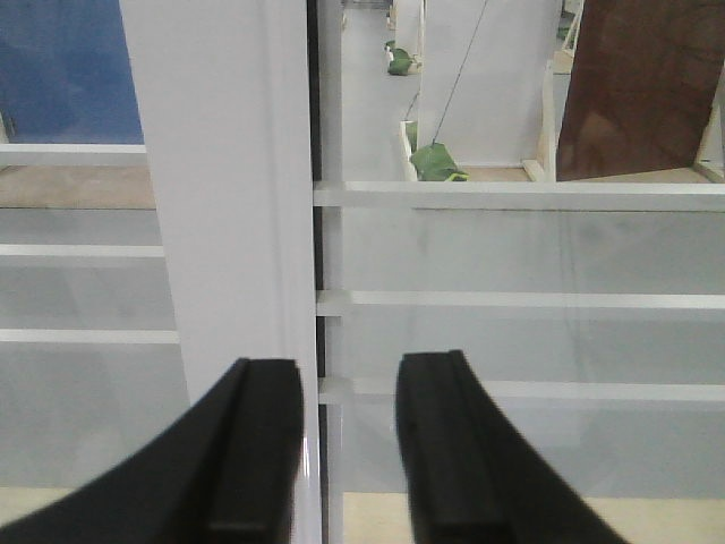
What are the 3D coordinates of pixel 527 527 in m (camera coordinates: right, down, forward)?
(0.021, 0.033, 0.067)

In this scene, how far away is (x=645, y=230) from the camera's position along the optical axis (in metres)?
0.303

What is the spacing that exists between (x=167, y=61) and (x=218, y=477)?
21.1 centimetres

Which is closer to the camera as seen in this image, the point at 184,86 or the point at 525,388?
the point at 184,86

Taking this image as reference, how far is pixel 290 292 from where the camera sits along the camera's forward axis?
30.0cm

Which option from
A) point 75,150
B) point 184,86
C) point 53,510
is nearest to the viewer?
point 53,510

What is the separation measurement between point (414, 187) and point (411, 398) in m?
0.219

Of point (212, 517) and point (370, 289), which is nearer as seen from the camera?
point (212, 517)

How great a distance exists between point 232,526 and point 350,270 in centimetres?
23.4

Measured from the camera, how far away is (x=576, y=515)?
7.0cm

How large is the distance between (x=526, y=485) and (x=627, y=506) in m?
0.403

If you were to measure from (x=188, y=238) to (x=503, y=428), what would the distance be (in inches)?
8.98

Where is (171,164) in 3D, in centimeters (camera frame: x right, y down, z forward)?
(-8.5, -4.0, 26.7)

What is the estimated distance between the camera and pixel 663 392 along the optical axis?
34.0 cm

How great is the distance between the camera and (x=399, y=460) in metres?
0.379

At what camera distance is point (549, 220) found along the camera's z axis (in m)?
0.301

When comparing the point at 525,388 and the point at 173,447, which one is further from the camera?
the point at 525,388

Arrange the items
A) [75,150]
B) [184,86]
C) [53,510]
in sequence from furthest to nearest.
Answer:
[75,150] → [184,86] → [53,510]

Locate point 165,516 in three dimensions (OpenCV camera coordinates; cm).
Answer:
(-2.1, 3.1, 6.5)

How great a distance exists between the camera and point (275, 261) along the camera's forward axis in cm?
29.1

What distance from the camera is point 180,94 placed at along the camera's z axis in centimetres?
25.4

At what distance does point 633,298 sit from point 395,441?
0.174 meters

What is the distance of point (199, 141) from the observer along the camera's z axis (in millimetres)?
264
